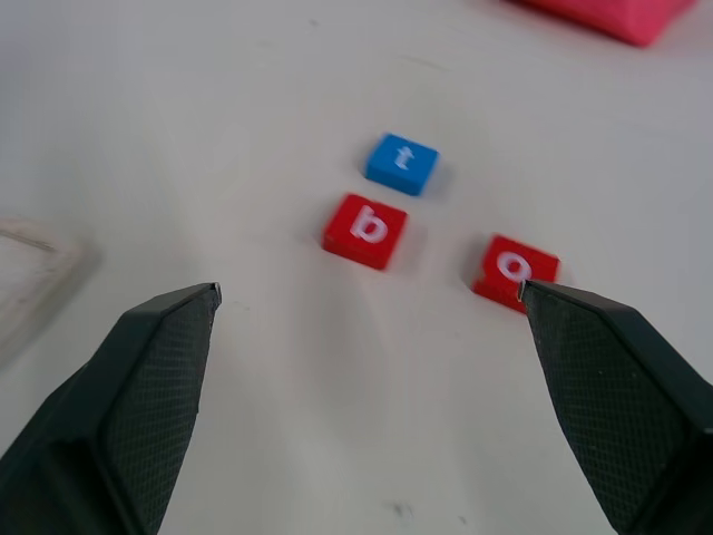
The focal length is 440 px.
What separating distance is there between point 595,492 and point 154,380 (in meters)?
0.075

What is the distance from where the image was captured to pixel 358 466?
0.142 m

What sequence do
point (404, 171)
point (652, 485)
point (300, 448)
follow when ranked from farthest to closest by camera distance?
1. point (404, 171)
2. point (300, 448)
3. point (652, 485)

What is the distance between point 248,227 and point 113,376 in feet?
0.477

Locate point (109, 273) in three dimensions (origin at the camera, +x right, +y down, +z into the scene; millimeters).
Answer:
(-100, 3, 183)

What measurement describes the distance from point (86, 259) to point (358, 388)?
127 millimetres

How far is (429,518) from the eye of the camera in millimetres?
134

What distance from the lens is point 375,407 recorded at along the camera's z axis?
15.6cm

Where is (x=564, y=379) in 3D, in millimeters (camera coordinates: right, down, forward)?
(42, 22, 85)

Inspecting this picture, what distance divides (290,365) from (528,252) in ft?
0.383

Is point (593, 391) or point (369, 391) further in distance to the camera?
point (369, 391)

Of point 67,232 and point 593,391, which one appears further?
point 67,232

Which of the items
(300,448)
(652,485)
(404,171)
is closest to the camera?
(652,485)

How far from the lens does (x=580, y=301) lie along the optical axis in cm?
8.1

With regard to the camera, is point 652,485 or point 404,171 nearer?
point 652,485

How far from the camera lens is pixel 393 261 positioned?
7.85 inches

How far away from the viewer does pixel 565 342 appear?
0.279 feet

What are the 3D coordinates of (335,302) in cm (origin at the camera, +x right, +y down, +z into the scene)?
(-0.6, 1.5, 18.2)

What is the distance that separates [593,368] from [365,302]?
0.374 ft

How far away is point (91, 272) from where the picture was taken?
182mm

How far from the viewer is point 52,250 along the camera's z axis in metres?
0.188

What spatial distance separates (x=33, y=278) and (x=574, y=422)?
0.650ft

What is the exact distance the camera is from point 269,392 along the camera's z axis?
0.504ft
